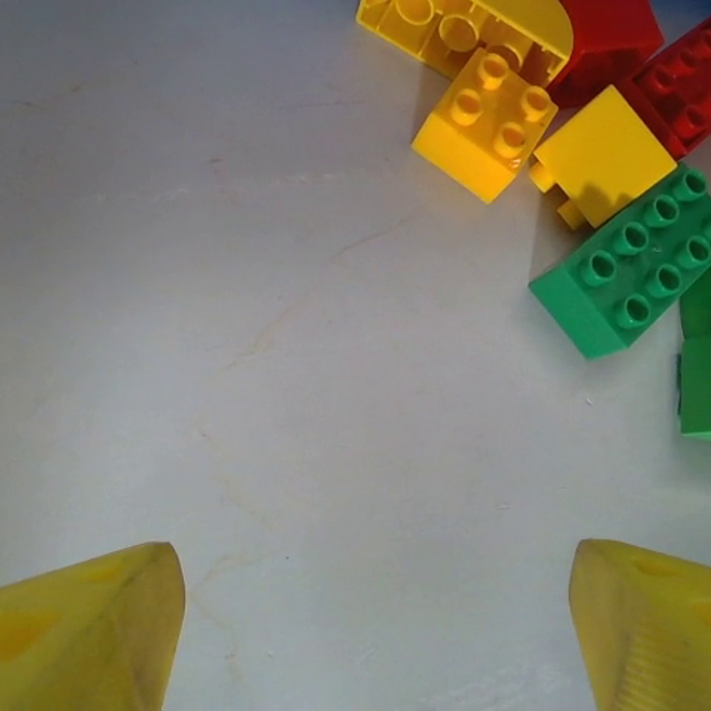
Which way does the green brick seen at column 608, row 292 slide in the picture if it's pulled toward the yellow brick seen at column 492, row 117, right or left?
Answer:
left
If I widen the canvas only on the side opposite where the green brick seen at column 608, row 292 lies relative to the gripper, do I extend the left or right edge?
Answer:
left
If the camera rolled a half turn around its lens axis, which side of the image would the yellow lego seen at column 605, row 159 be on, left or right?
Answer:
left
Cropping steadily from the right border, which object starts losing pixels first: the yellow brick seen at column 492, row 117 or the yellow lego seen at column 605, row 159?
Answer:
the yellow lego
